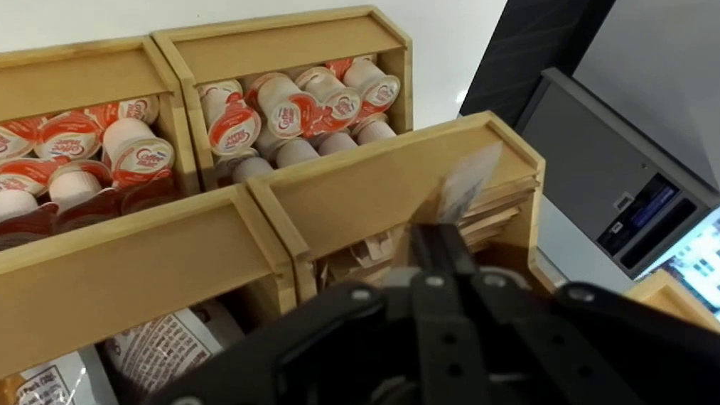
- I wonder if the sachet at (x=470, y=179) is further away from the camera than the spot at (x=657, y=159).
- No
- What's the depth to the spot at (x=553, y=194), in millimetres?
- 2562 millimetres
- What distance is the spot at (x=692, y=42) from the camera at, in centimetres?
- 199.9 centimetres
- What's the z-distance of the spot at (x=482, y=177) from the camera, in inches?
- 6.7 inches
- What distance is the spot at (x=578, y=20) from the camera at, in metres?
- 2.267 metres
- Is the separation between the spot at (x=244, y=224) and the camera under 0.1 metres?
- No
